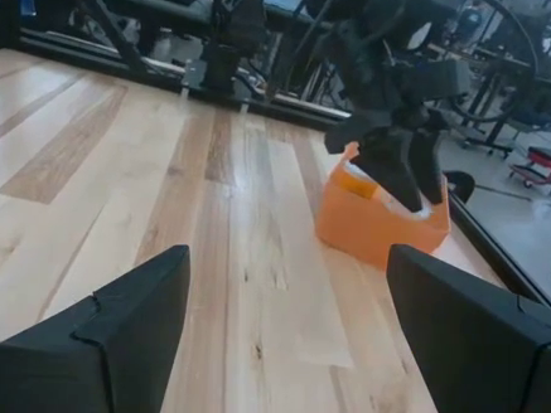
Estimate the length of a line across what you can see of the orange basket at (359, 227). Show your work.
Real span ≈ 12.6 cm
Edge pixels: (324, 189), (446, 236)
Span in the image = √((446 - 324)² + (236 - 189)²) = 131 px
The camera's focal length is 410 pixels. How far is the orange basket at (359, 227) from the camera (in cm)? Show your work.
Distance from the camera = focal length · real span / span in the image = 410 · 12.6 / 131 = 39.4 cm
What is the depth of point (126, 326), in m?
0.067
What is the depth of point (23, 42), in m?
0.684
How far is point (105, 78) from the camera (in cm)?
68.9
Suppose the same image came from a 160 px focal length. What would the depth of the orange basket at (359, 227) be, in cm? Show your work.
Distance from the camera = focal length · real span / span in the image = 160 · 12.6 / 131 = 15.4 cm
